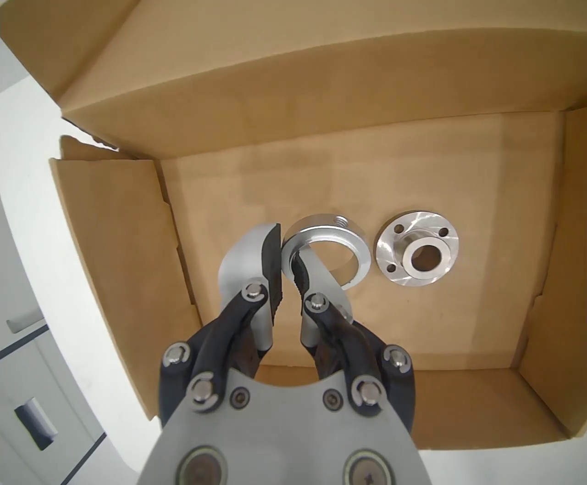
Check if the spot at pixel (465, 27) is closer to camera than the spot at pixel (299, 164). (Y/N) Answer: Y.
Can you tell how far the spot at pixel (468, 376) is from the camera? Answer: 17.4 centimetres.
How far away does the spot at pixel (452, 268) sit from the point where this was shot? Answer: 15.9 centimetres.
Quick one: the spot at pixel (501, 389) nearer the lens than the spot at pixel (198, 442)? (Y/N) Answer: N.
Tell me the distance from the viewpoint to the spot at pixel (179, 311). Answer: 19.1 centimetres.
